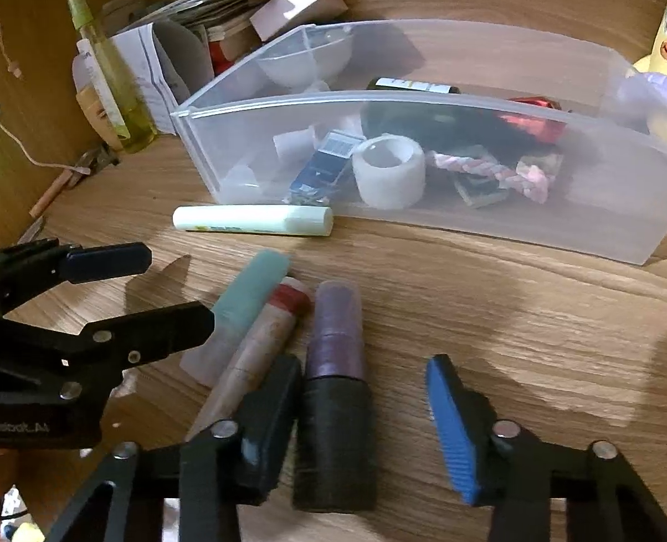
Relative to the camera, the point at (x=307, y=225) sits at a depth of 17 cm.
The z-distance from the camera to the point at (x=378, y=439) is 11 cm.
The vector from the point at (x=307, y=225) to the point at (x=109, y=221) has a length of 20 cm.
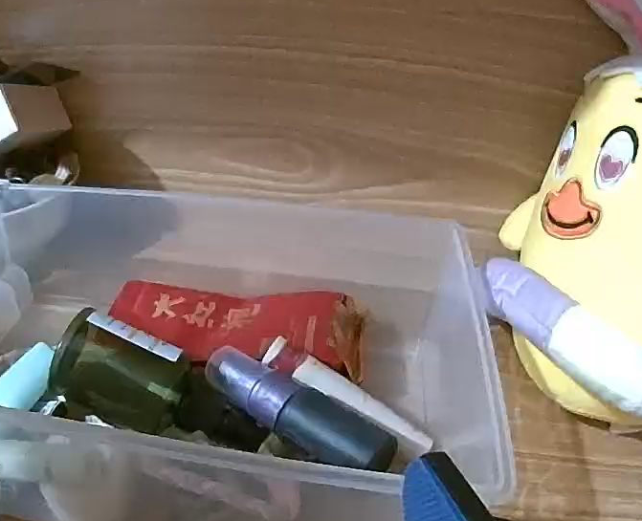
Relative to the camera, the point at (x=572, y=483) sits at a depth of 25 cm.
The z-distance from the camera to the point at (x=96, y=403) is 23 cm.
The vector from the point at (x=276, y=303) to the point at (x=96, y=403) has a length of 11 cm.
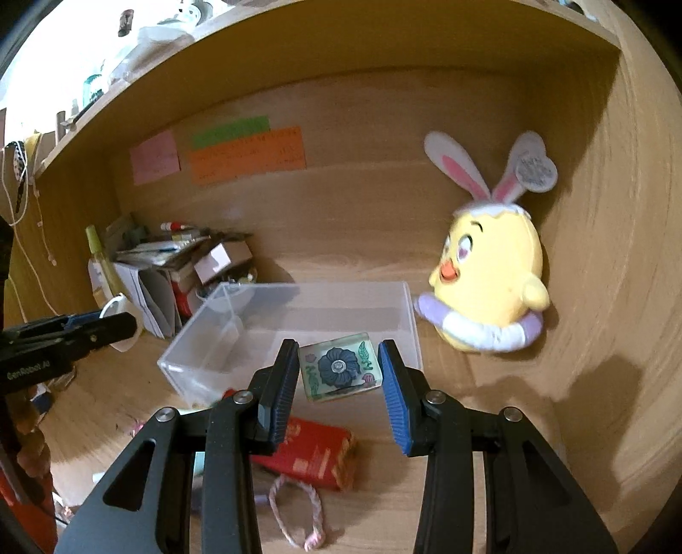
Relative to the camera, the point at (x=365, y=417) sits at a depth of 24 cm.
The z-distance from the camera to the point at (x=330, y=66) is 24 cm.
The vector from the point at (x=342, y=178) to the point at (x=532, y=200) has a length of 27 cm.
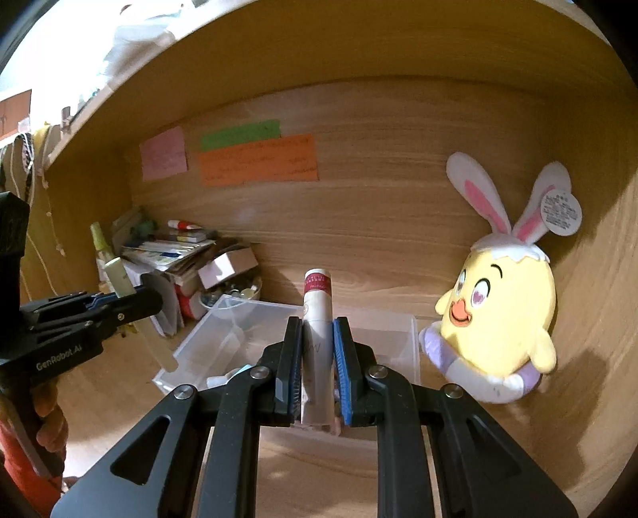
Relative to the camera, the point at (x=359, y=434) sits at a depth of 21 cm.
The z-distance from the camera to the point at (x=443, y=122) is 23 cm.
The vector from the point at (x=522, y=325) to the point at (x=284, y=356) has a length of 21 cm.
